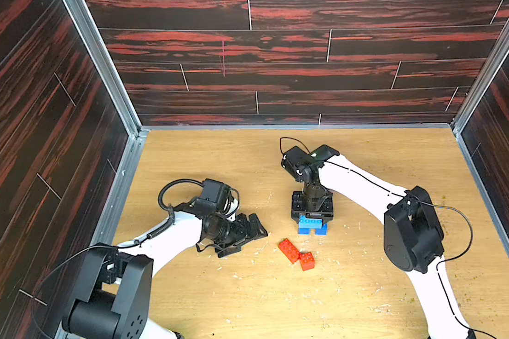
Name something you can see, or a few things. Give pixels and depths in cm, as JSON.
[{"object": "red 2x4 brick", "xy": [291, 252], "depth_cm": 91.0}, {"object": "red 2x2 brick", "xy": [308, 261], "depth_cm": 87.4}]
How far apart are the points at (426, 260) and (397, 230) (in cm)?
11.0
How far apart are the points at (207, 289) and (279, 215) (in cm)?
28.2
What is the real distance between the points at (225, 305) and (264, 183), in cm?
38.0
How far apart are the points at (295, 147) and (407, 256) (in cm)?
36.6
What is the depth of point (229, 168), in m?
1.111
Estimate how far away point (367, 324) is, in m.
0.821
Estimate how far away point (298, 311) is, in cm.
83.7
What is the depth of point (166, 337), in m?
0.628
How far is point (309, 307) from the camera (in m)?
0.841
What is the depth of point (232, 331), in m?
0.808
